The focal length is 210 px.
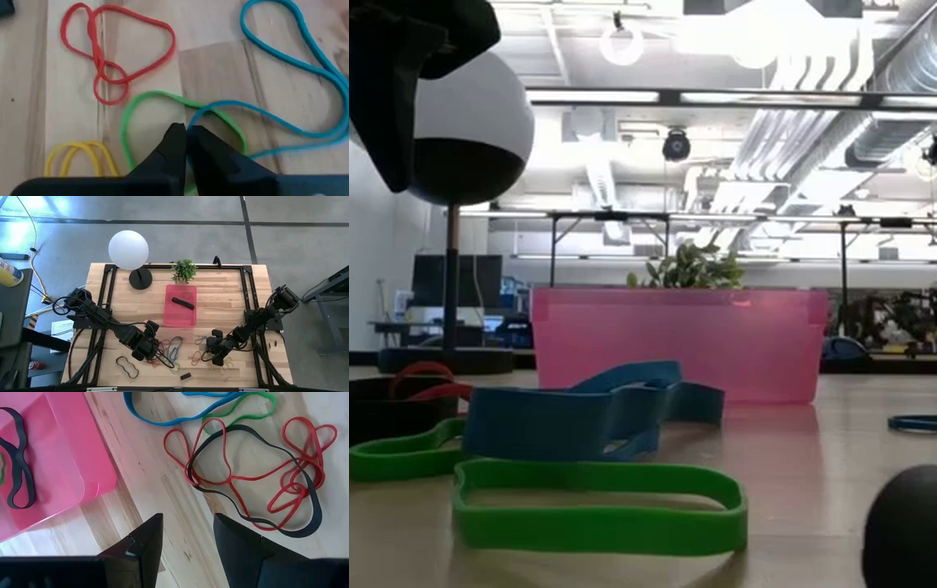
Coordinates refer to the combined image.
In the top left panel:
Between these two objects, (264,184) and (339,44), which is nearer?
(264,184)

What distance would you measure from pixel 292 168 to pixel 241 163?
0.154ft

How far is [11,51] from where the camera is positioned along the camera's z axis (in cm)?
14.5

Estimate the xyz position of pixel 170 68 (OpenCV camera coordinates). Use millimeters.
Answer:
(-2, -17, 118)

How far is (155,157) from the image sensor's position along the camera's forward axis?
0.229 ft

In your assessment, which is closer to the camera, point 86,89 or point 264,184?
point 264,184

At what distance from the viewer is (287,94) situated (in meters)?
0.103

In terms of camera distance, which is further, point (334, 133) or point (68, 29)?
point (68, 29)

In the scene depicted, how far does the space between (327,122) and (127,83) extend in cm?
10.1

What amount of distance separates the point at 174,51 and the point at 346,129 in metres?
0.089

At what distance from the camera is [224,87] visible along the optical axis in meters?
0.110

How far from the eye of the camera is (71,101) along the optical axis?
128 millimetres

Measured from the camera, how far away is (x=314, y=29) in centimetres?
10.6

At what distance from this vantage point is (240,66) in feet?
0.362

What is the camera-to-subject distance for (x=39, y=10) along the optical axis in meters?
0.146

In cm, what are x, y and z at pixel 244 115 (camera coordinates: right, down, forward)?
(3.4, 0.9, 10.6)

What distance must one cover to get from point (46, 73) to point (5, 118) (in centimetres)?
4.0
